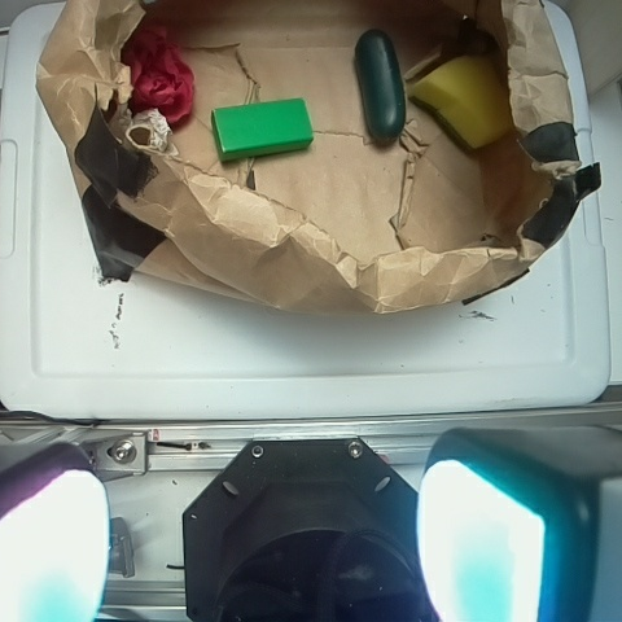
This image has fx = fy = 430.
Quick check: width of the green block? Use cm. -> 3.3 centimetres
Please tell me how long the green block is. Use cm. -> 6.0 centimetres
